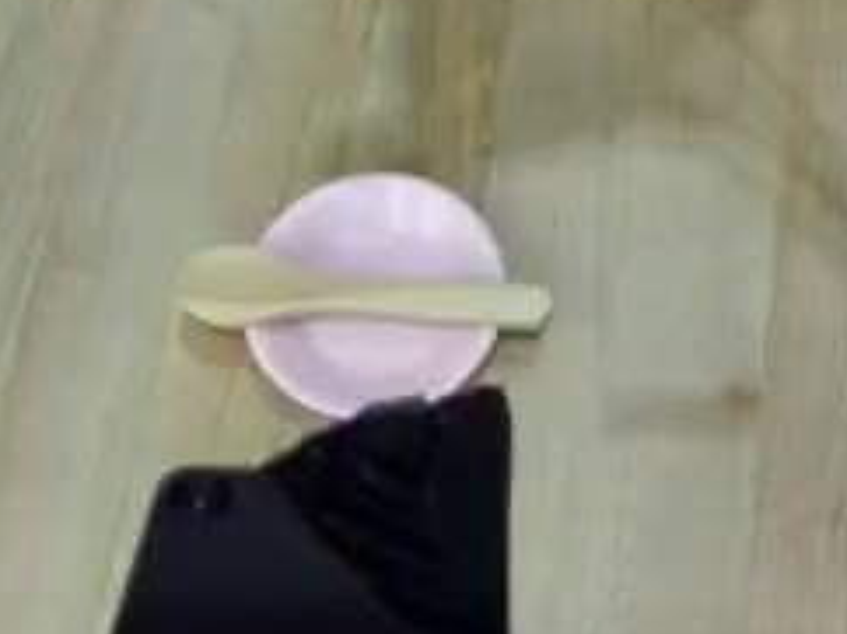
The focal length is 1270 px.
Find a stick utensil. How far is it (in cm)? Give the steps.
Pixel: (365, 299)
Edge pixels: (180, 288), (547, 292)
Apparent size = √((547 − 180)² + (292 − 288)²) = 367 px
Actual size ≈ 10.9 cm
Distance = focal length × actual size / apparent size = 1270 × 10.9 / 367 = 37.7 cm
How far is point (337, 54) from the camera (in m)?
0.43
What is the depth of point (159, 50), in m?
0.43
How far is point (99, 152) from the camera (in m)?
0.42
